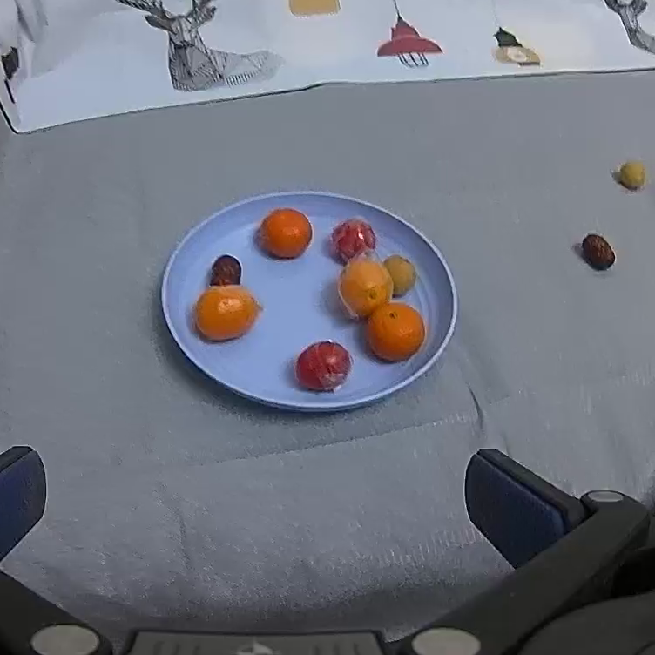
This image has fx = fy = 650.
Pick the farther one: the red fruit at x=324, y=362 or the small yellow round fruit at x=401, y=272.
small yellow round fruit
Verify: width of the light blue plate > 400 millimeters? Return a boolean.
false
